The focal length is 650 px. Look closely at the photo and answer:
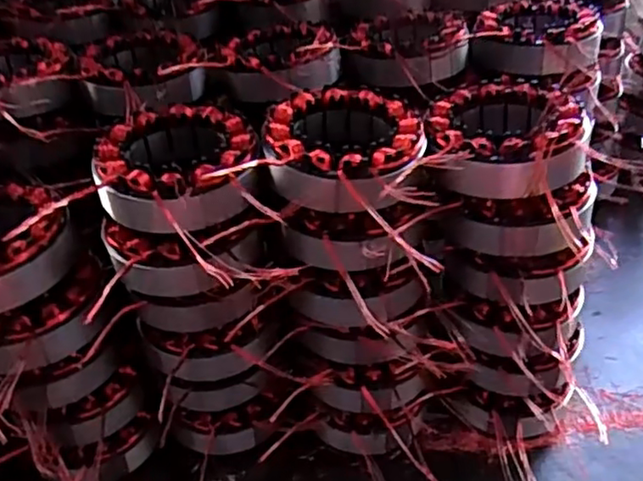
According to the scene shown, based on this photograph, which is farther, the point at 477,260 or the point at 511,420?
the point at 511,420

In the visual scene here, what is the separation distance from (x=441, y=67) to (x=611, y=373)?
26.2cm

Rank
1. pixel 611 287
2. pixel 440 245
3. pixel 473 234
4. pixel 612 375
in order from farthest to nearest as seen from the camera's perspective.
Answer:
1. pixel 611 287
2. pixel 612 375
3. pixel 440 245
4. pixel 473 234

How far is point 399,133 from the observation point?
0.342 m

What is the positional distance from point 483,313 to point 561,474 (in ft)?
0.427

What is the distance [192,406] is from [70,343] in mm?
99

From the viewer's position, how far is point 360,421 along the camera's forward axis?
0.431 metres

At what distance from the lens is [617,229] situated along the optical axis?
631mm

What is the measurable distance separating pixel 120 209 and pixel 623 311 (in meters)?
0.419

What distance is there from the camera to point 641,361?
0.498 m

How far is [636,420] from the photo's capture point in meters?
0.456

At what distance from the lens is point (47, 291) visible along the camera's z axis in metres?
0.351

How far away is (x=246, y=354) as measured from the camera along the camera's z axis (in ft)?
1.266

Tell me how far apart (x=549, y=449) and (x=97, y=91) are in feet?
1.274

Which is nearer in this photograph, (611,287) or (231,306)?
(231,306)

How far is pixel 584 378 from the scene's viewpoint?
485 mm

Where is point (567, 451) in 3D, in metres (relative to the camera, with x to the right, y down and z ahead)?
(0.167, 0.144, 0.438)

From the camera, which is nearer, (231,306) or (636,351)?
(231,306)

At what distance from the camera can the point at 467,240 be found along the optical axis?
36.8 centimetres

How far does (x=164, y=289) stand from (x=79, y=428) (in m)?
0.116

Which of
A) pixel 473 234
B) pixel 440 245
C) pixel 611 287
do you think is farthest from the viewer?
pixel 611 287

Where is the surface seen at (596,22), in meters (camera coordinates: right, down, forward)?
(0.194, -0.154, 0.455)

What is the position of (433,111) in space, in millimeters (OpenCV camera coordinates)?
(64, -74, 369)
